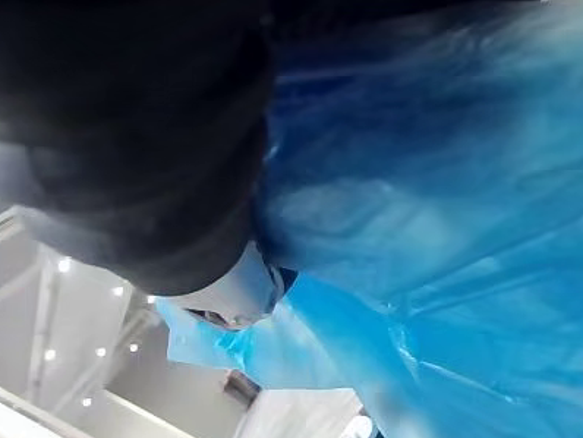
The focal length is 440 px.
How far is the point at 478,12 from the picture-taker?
102mm

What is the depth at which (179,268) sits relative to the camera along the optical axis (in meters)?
0.077

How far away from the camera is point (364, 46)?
10.6 cm

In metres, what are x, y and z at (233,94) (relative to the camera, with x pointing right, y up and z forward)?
(-0.008, 0.017, 0.062)

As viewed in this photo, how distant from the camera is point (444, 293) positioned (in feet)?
0.372

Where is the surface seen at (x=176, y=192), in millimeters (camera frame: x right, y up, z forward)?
(-17, 4, 64)

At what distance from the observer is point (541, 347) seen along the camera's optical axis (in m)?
0.146

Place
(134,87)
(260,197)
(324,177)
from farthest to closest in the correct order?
(324,177)
(260,197)
(134,87)

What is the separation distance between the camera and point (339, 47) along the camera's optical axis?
10.8cm

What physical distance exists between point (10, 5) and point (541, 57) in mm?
94

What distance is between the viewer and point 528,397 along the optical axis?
15.0cm

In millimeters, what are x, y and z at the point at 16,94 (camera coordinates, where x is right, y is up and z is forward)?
(-31, 14, 52)

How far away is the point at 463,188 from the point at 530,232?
0.020m

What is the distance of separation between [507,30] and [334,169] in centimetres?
4.6

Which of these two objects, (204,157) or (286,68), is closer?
(204,157)

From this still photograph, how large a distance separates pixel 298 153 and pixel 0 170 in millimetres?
58

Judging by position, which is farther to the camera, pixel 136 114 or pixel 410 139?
pixel 410 139

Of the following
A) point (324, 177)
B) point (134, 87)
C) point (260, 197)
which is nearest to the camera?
point (134, 87)

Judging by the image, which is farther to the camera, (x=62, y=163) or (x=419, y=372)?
(x=419, y=372)

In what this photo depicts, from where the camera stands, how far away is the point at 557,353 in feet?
0.475

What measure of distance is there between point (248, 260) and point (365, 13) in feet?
0.282

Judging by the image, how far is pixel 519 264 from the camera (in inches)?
4.71

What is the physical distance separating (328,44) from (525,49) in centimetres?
4.2
